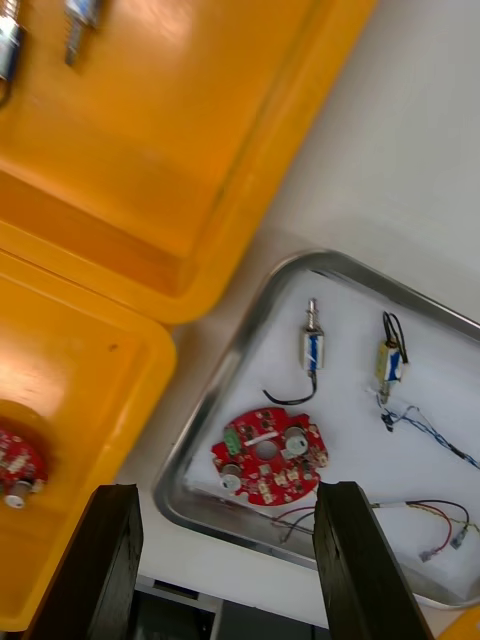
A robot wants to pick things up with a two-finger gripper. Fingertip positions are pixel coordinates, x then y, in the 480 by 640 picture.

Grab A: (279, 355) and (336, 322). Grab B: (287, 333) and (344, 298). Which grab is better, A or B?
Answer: A

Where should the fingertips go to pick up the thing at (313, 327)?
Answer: [[285, 335], [333, 332]]

